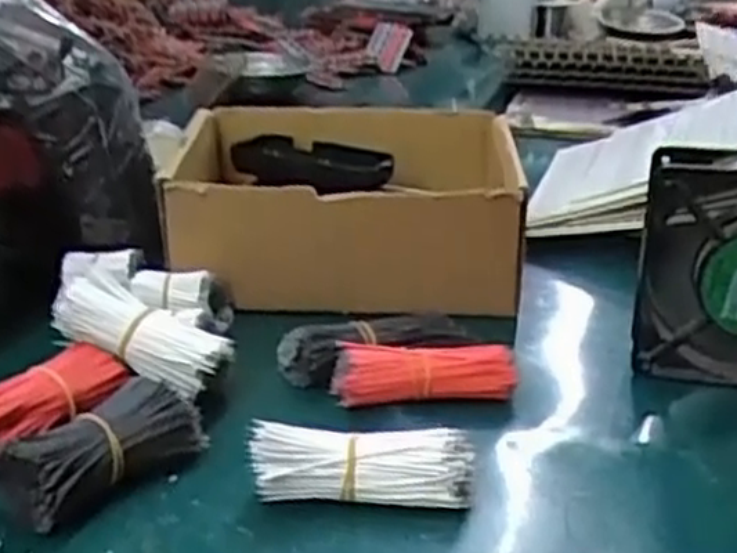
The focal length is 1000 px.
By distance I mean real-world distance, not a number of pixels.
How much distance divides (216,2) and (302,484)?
1676mm

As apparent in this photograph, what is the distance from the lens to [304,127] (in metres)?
0.75

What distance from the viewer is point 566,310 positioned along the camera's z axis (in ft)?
2.11

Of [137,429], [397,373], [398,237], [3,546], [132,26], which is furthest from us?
[132,26]

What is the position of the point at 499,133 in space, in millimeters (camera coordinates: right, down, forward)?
(93, -102, 714)

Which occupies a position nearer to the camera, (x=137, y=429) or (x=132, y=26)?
(x=137, y=429)

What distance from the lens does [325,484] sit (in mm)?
435

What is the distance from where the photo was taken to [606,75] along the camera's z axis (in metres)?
1.19

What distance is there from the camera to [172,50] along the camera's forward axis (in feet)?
4.69

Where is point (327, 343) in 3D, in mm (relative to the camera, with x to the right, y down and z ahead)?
(-22, 35, 529)

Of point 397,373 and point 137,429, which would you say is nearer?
point 137,429

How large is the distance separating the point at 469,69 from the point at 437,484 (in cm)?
119.1

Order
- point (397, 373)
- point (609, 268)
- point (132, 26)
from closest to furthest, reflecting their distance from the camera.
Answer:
point (397, 373) → point (609, 268) → point (132, 26)

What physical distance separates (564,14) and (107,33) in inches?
33.88

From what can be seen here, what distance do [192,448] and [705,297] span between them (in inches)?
10.75

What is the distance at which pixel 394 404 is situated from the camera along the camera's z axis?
1.692 ft

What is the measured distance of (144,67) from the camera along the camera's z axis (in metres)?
1.31

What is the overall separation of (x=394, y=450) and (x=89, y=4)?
1.03 meters

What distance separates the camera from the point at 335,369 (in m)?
0.53

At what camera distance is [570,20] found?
1799 millimetres

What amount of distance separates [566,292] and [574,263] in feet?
0.13

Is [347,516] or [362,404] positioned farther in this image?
[362,404]

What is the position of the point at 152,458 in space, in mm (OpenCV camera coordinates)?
(-100, 85, 464)
